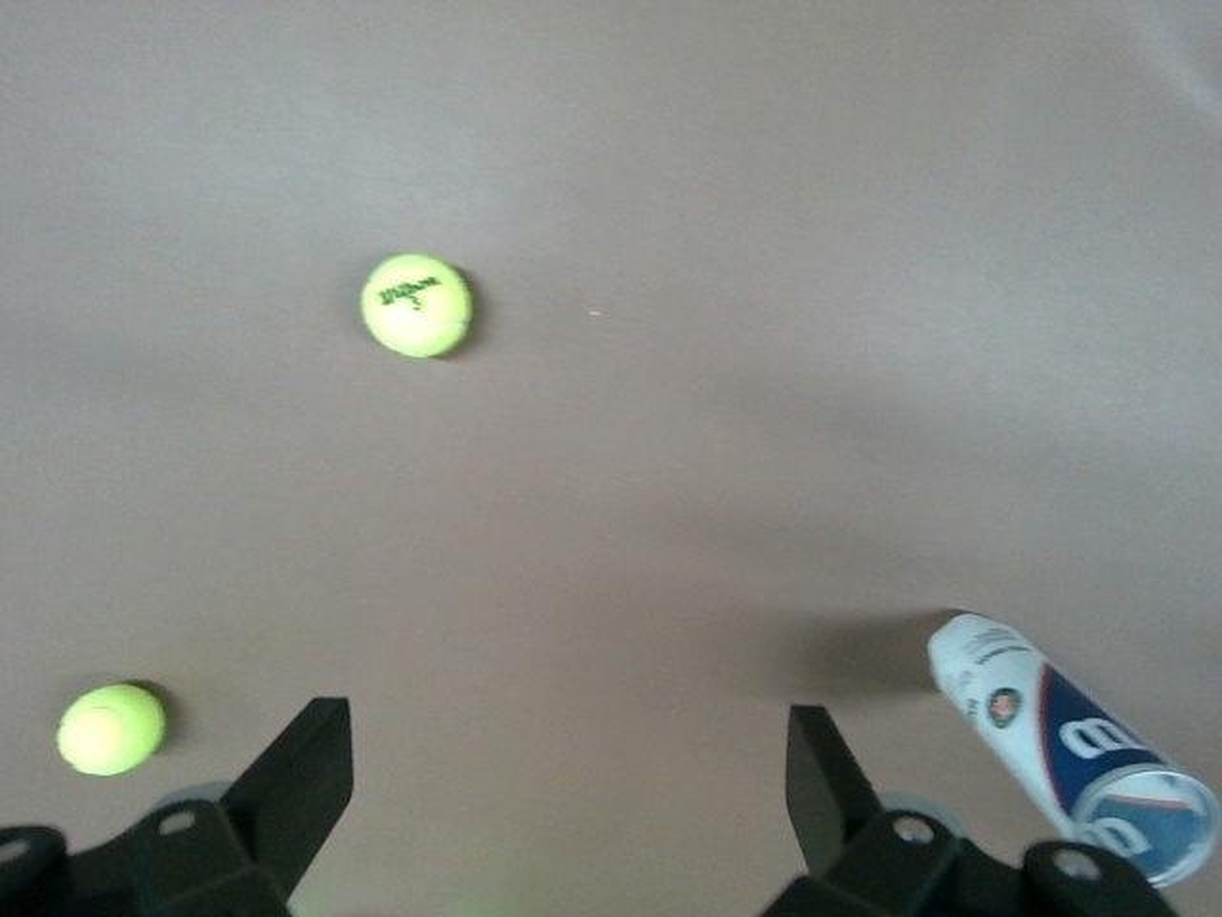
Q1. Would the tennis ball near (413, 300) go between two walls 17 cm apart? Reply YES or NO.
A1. YES

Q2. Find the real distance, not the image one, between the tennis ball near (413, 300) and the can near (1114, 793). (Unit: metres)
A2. Approximately 0.50 m.

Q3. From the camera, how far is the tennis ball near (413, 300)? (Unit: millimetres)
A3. Roughly 478 mm.

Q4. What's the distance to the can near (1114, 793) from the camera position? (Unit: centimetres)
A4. I'd say 40 cm.

